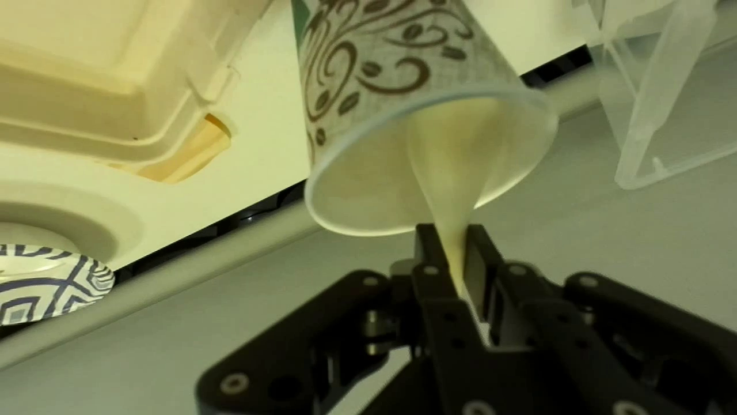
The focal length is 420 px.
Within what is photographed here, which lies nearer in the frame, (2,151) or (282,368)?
(282,368)

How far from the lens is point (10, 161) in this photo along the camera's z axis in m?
0.25

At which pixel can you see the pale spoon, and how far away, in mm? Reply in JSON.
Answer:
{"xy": [455, 155], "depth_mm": 174}

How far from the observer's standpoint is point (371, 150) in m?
0.18

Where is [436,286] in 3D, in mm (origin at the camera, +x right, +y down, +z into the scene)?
(19, 22, 118)

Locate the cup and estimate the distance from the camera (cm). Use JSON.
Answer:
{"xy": [402, 64], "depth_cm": 12.4}

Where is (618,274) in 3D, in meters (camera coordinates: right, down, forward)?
(0.187, 0.049, 0.318)

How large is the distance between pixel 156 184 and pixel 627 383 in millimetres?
309

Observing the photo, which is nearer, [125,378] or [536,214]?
[536,214]

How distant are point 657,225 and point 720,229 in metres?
0.04

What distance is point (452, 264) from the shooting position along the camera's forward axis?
0.16m

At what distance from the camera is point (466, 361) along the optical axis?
0.265 ft

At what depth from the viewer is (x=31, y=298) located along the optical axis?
362mm

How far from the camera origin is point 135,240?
36.7 cm

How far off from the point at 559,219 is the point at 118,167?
32.5cm

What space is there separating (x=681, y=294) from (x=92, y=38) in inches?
15.38

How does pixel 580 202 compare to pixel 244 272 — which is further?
pixel 244 272

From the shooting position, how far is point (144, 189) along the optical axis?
307mm

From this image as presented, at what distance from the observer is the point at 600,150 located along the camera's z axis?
1.143 feet
